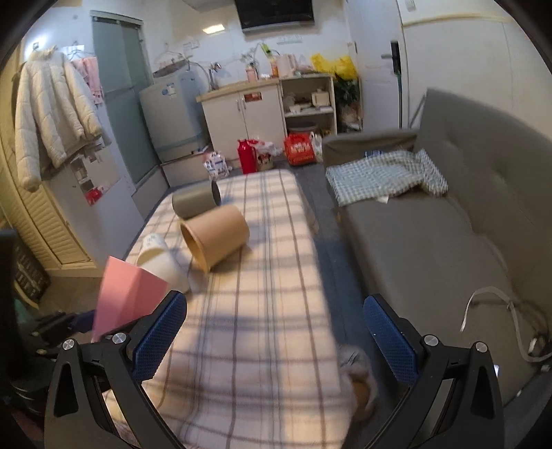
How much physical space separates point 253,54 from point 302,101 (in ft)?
2.467

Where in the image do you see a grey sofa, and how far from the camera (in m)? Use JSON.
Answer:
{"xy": [449, 220], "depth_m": 0.595}

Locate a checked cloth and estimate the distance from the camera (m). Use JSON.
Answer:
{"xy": [379, 179], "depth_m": 0.800}

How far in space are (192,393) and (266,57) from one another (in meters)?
2.462

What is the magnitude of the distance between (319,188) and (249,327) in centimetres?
137.4

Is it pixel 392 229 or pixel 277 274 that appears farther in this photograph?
pixel 392 229

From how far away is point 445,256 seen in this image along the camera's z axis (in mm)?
490

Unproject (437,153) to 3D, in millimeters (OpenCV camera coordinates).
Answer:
(742, -364, 717)

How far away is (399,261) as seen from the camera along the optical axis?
0.524 meters

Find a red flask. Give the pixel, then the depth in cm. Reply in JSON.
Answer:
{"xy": [246, 156], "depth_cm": 163.7}

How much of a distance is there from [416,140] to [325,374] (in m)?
1.153

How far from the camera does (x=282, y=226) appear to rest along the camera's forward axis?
395 mm

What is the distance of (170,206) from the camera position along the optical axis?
0.540 m

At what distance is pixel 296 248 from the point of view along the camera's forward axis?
34.5 centimetres

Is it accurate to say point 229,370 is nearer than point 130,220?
Yes

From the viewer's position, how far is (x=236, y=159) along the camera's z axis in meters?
1.974

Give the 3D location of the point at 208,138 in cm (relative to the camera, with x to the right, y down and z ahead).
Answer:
(-69.2, -96.7, 195.0)

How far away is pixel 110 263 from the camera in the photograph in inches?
5.53

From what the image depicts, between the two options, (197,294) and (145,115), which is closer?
(197,294)

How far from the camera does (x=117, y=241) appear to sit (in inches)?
47.64
